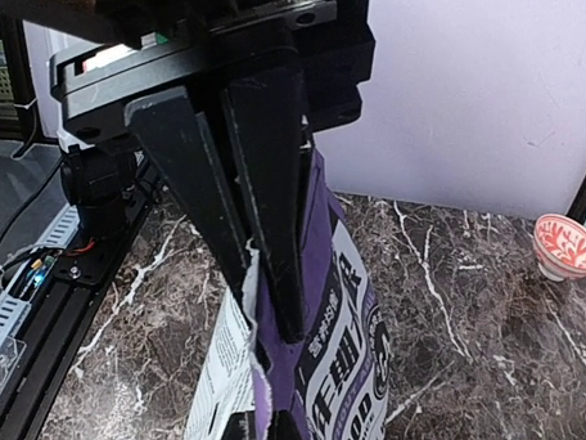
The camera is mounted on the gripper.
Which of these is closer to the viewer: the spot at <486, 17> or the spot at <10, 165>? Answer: spot at <486, 17>
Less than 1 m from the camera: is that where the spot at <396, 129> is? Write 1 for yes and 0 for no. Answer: 1
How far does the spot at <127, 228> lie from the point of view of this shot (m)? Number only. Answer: 0.554
